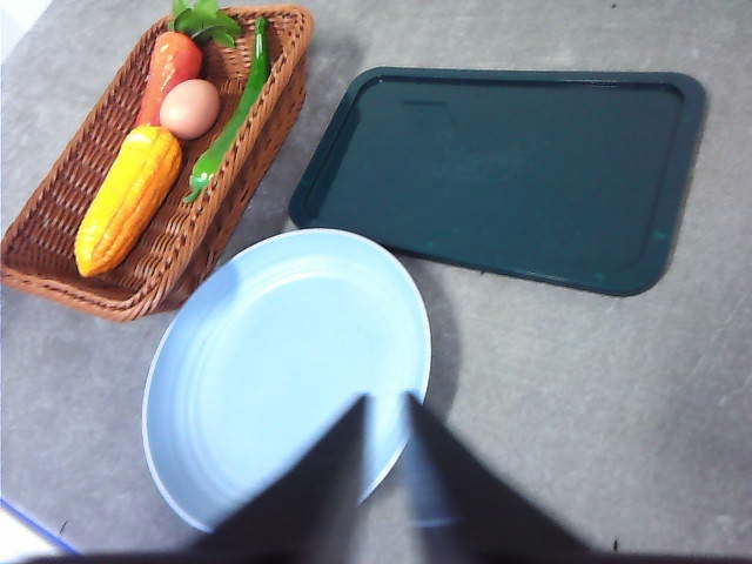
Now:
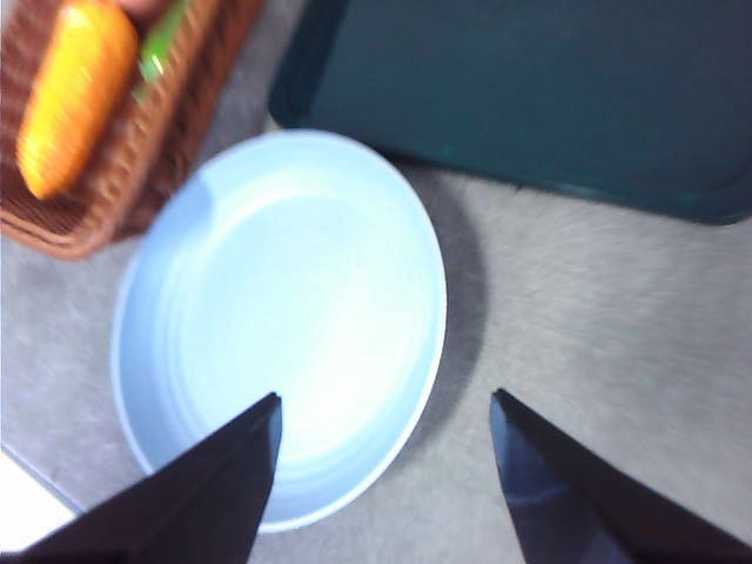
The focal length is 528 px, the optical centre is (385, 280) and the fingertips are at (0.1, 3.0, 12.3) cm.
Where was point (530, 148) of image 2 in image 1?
[490, 243]
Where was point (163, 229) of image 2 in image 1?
[195, 304]
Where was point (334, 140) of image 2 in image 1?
[344, 234]
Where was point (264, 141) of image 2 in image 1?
[287, 235]
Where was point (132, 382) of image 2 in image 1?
[158, 430]
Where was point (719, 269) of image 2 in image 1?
[626, 327]
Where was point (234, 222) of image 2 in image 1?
[254, 301]
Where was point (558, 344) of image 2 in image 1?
[514, 385]
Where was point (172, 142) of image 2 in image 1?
[210, 235]
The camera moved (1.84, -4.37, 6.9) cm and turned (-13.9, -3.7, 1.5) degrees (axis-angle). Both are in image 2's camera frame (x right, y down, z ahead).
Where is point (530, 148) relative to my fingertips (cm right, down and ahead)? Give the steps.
In image 1: (490, 243)
Lens distortion: small
Corrected for the turn = (490, 243) rotated by (13.9, 3.7, -1.5) degrees = (529, 104)
Disparity in y = 104 - 148 = -44 px
Pixels from centre = 104 - 280 = -176 px
Depth = (focal length * move down - pixels from centre * move ahead) / disparity = (528 * (-4.37) - (-176) * 6.9) / (-44) = (-2307.36 - (-1214.4)) / (-44) = -1092.96 / (-44) = 24.8 cm
Right of the camera = (x - centre x) * depth / focal length = (530 - 385) * 24.8 / 528 = 6.8 cm
Down from the camera = (y - centre y) * depth / focal length = (148 - 280) * 24.8 / 528 = -6.2 cm
Offset = (right, down, depth) - fingertips = (6.8, -6.2, 24.8) - (0.1, 3.0, 12.3) = (6.7, -9.2, 12.5) cm
Between the fingers? no
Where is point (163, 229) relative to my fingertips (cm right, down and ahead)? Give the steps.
In image 1: (195, 304)
Lens distortion: small
Corrected for the turn = (195, 304) rotated by (13.9, 3.7, -1.5) degrees = (229, 180)
Disparity in x = 229 - 163 = 66 px
Pixels from centre = 229 - 385 = -156 px
Depth = (focal length * move right - pixels from centre * move ahead) / disparity = (528 * 1.84 - (-156) * 6.9) / 66 = (971.52 - (-1076.4)) / 66 = 2047.92 / 66 = 31.0 cm
Right of the camera ~ -12.9 cm
Down from the camera ~ -3.0 cm
Offset = (right, down, depth) - fingertips = (-12.9, -3.0, 31.0) - (0.1, 3.0, 12.3) = (-13.0, -6.0, 18.7) cm
Between the fingers? no
